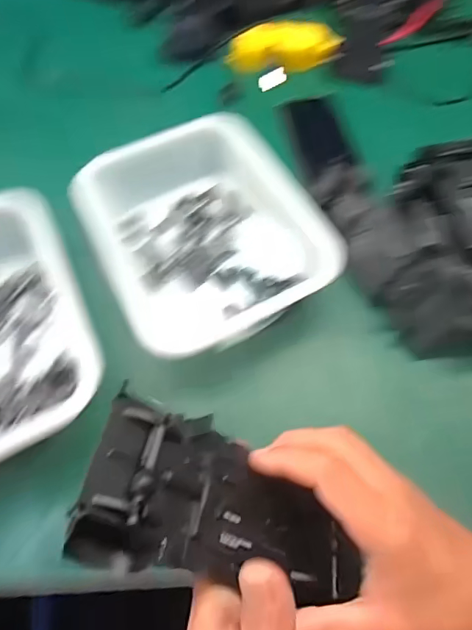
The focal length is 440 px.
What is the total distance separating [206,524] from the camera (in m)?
0.218

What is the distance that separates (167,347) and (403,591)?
0.252m

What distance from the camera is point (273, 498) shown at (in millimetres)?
256

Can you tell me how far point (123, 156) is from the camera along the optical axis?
1.533 ft

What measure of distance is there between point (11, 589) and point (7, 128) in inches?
25.75

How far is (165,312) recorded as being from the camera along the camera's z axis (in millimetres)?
422

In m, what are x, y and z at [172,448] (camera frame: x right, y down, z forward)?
(-0.032, 0.067, 0.227)

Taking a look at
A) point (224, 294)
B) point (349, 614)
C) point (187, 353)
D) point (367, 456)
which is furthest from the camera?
point (224, 294)

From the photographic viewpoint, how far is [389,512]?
0.712 feet

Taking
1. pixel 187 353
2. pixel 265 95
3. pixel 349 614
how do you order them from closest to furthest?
pixel 349 614 → pixel 187 353 → pixel 265 95

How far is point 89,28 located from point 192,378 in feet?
2.359

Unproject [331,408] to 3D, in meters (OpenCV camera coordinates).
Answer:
(0.086, 0.083, 0.397)

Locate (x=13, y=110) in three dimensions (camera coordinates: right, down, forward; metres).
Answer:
(-0.360, -0.332, 0.711)

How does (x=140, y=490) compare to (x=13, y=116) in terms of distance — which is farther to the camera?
(x=13, y=116)

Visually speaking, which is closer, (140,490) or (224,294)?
(140,490)

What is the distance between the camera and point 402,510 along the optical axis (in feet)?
0.727

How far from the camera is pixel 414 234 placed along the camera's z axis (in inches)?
16.51

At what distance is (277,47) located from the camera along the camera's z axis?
590 mm

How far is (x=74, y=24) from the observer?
76.0 centimetres

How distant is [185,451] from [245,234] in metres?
0.292

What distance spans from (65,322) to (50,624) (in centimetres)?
42.1

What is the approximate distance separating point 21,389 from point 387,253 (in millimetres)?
353
